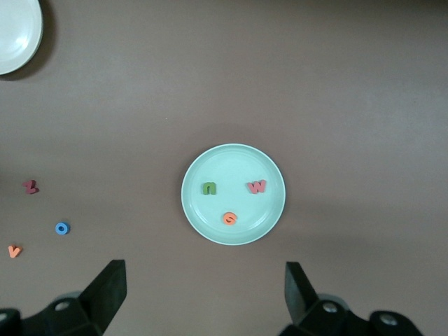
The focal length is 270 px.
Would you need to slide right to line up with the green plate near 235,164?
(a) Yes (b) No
a
